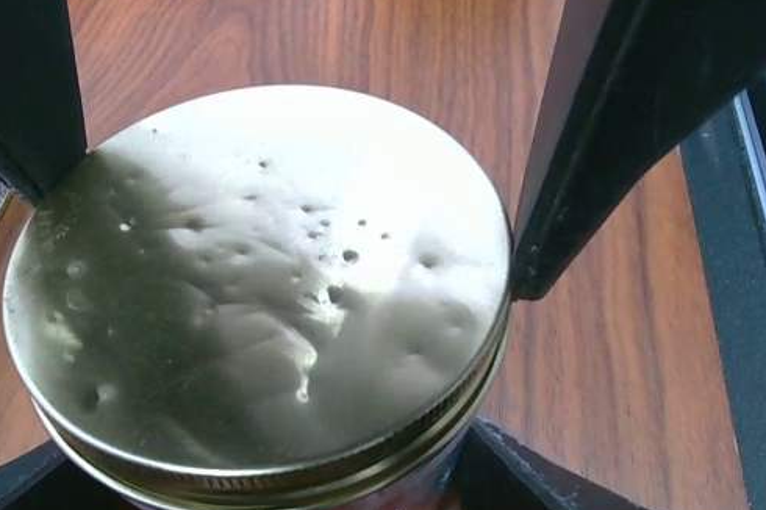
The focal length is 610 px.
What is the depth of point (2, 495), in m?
0.09
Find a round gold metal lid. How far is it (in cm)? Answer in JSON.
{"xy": [261, 282], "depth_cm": 9.3}
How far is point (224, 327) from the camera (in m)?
0.09
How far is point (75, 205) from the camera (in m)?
0.10
